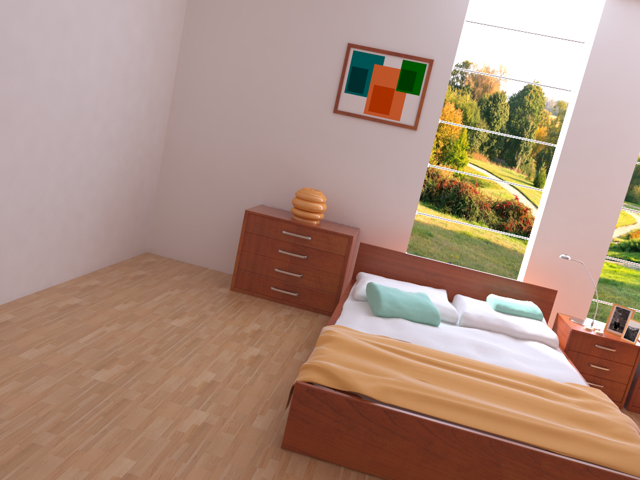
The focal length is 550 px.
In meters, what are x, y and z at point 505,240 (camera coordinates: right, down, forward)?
(2.06, 0.00, 6.16)

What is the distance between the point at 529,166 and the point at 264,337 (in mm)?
3943

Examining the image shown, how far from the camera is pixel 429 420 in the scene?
2.14m

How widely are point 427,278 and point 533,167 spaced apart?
269 cm

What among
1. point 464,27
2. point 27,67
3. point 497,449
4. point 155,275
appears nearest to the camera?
point 497,449

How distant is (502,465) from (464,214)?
14.3ft

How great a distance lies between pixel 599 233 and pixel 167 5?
11.6 ft

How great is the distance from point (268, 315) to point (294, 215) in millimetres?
782

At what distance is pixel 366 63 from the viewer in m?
4.12

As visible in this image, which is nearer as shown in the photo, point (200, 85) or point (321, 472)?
point (321, 472)

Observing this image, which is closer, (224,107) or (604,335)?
(604,335)

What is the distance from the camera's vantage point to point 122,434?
2.13m

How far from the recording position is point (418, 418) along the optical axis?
7.03ft

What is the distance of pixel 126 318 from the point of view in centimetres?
322

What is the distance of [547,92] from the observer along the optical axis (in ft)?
19.2

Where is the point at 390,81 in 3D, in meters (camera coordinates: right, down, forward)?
(0.52, -1.17, 4.11)

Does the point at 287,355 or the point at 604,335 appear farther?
the point at 604,335

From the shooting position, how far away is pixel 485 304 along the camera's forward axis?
3751mm

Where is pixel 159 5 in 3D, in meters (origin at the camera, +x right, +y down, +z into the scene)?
(-1.13, -1.65, 3.89)

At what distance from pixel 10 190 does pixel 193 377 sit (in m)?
1.38

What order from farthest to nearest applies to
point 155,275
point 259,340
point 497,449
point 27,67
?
point 155,275
point 259,340
point 27,67
point 497,449

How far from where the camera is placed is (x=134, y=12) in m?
3.61

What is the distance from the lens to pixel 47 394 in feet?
7.49
